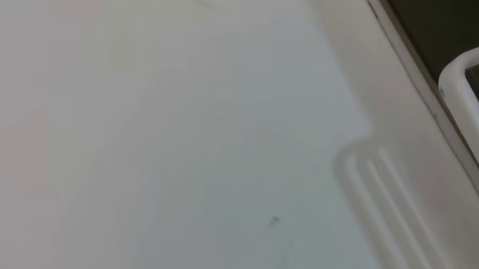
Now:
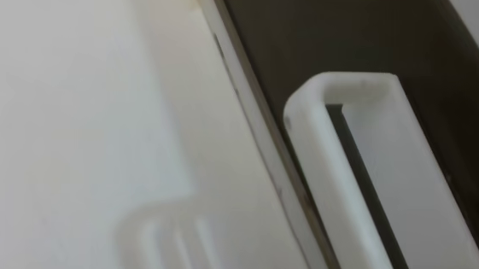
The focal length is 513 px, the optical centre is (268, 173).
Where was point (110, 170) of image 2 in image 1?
[318, 125]
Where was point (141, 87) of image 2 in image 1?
[324, 60]
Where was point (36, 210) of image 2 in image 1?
[284, 159]
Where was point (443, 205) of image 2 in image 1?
out of view
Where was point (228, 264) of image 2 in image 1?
[405, 174]
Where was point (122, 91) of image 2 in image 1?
[313, 67]
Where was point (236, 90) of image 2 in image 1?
[391, 43]
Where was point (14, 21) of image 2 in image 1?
[237, 35]
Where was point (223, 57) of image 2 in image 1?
[376, 18]
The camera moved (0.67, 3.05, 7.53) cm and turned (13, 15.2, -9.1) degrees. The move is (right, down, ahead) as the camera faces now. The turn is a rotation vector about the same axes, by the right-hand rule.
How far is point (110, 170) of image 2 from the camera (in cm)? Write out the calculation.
Match in image 1: (318, 125)
Lens distortion: small
Corrected for the turn = (318, 125) rotated by (-13, -15.2, 9.1) degrees = (178, 240)
Shift in y = 240 - 170 = 70 px
Pixels from centre = 240 - 173 = 67 px
Depth = (focal length * move down - pixels from centre * move ahead) / shift = (513 * 3.05 - 67 * 7.53) / 70 = (1564.65 - 504.51) / 70 = 1060.14 / 70 = 15.1 cm
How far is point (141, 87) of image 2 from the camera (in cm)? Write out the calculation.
Match in image 1: (324, 60)
Lens distortion: small
Corrected for the turn = (324, 60) rotated by (-13, -15.2, 9.1) degrees = (195, 177)
Shift in y = 177 - 87 = 90 px
Pixels from centre = 177 - 173 = 4 px
Depth = (focal length * move down - pixels from centre * move ahead) / shift = (513 * 3.05 - 4 * 7.53) / 90 = (1564.65 - 30.12) / 90 = 1534.53 / 90 = 17.1 cm
